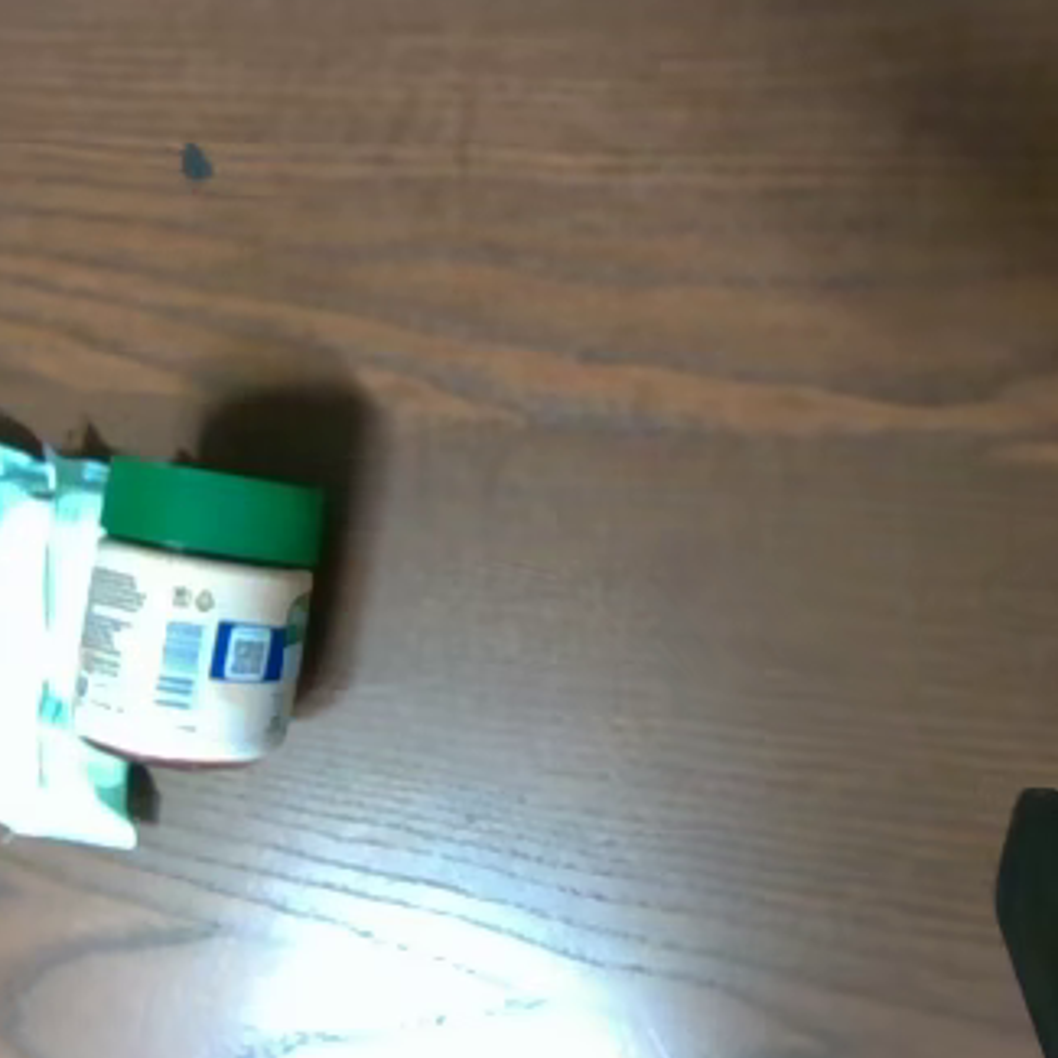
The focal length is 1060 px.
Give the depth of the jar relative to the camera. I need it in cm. It's about 29.2 centimetres away.
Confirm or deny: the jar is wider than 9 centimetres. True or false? false
